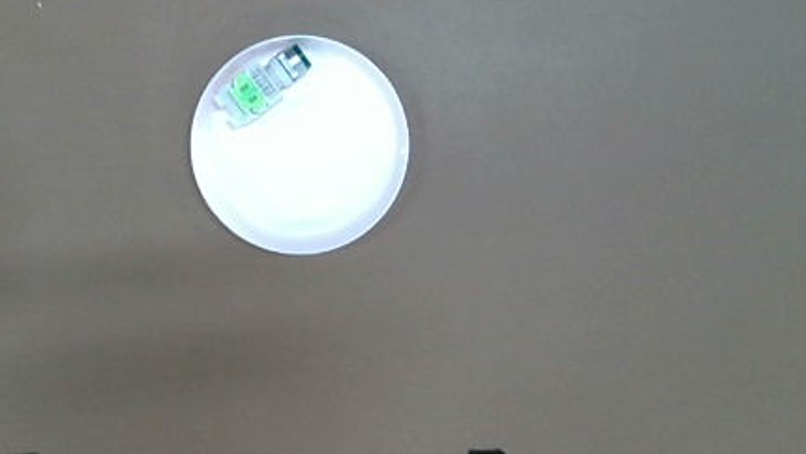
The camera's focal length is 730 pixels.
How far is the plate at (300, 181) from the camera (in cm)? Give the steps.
Real size ≈ 18.2 cm
Edges: (192, 145), (407, 145)
Apparent size = 407 - 192 = 215 px
Depth = focal length · real size / apparent size = 730 · 18.2 / 215 = 61.8 cm
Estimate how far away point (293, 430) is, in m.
0.65
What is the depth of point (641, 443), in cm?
64.1
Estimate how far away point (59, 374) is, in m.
0.65
